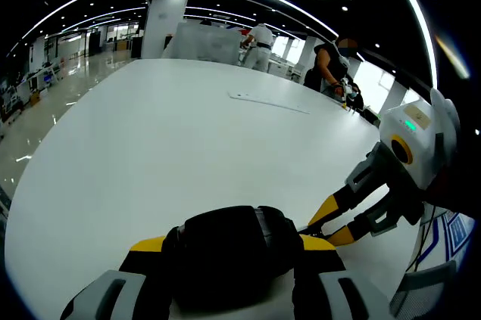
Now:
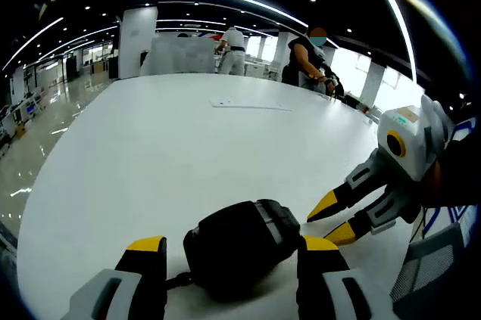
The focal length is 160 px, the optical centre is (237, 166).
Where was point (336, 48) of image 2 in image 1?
[362, 61]
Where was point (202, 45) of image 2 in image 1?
[229, 37]
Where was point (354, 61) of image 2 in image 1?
[377, 77]
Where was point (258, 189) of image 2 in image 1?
[262, 188]
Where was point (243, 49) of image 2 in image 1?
[269, 47]
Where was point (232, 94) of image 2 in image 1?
[252, 89]
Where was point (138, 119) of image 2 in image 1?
[152, 99]
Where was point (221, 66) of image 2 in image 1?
[245, 61]
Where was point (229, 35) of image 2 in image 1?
[258, 32]
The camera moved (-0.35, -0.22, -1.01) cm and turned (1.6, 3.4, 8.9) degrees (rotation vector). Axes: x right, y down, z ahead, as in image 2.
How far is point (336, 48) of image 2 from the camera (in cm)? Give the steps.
In image 1: (362, 61)
Lens distortion: too large to triangulate
Depth ≈ 372.3 cm
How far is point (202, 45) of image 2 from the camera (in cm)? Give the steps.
In image 1: (229, 37)
Lens distortion: too large to triangulate
Depth ≈ 85.5 cm
